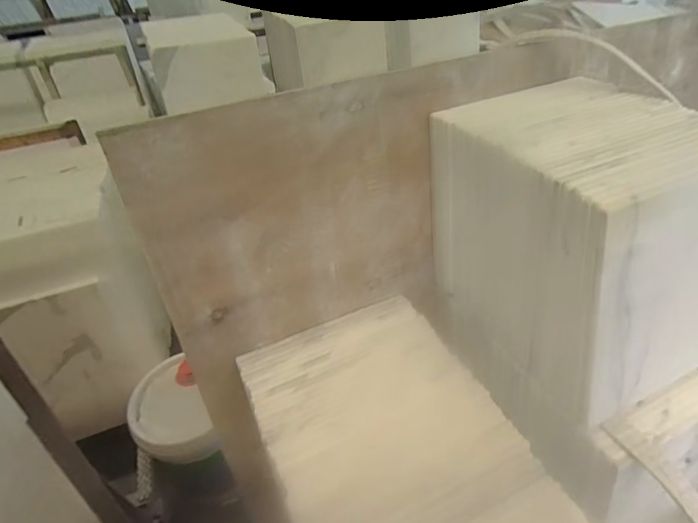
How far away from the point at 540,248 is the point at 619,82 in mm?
429

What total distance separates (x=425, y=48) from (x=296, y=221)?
118.8 centimetres

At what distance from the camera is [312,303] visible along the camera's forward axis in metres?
0.737

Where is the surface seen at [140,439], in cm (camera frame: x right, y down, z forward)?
(-52.9, 45.2, 112.8)

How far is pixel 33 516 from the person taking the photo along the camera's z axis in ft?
1.912

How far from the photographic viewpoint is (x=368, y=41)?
4.666ft

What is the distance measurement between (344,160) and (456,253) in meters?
0.241

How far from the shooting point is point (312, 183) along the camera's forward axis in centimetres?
63.9

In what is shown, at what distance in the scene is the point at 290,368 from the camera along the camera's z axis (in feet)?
2.259

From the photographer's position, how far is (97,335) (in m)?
1.189

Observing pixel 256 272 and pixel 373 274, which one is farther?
pixel 373 274

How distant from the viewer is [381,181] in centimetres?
68.0

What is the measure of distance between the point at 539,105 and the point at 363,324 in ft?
1.412

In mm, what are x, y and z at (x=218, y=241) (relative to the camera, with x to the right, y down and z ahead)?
(-183, -28, 621)

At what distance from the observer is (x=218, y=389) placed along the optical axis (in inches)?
28.82

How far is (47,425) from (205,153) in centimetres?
52.7

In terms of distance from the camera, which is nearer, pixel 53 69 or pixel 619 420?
pixel 619 420

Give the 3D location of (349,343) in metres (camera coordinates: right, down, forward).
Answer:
(0.001, 0.134, 0.725)

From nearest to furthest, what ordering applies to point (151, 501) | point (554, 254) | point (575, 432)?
point (554, 254) → point (575, 432) → point (151, 501)

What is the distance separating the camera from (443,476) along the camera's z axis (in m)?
0.553

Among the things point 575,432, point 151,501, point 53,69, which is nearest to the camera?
point 575,432

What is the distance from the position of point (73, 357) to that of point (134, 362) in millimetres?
163

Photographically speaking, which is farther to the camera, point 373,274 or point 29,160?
point 29,160
